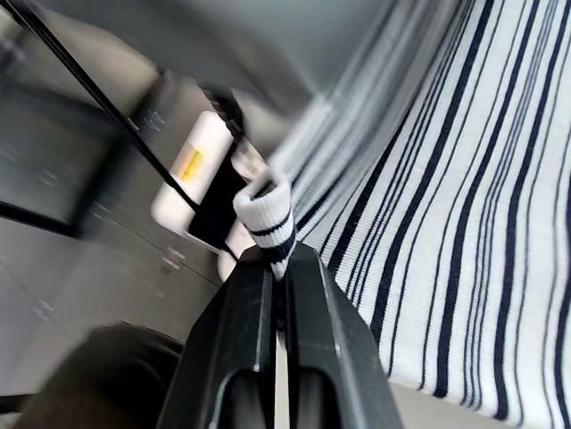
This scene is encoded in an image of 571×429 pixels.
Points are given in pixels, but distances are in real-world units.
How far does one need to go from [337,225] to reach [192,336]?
0.233ft

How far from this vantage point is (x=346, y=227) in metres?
0.11

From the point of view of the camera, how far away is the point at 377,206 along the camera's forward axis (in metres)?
0.11

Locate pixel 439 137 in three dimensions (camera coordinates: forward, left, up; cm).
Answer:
(11.7, -6.7, 4.0)

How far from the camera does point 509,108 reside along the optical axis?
11.6cm

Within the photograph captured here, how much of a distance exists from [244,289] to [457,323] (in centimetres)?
8.4

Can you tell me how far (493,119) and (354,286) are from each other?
0.307 ft

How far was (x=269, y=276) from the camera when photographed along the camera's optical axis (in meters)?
0.07

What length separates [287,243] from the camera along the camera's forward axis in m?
0.07

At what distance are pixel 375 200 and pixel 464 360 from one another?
6.7 centimetres

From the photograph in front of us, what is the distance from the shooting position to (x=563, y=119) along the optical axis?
114 millimetres

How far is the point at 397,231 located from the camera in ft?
0.36

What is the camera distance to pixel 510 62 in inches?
4.73

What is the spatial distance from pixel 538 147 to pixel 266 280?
0.13m

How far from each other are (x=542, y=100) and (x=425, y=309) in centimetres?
10.7

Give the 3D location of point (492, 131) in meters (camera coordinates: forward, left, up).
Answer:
(0.114, -0.088, 0.042)

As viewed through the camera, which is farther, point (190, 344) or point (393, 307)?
point (393, 307)

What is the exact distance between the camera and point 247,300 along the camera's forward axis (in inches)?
2.55

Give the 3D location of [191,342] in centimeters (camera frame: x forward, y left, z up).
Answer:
(6.0, 2.1, -2.5)

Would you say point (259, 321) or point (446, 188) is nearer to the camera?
point (259, 321)
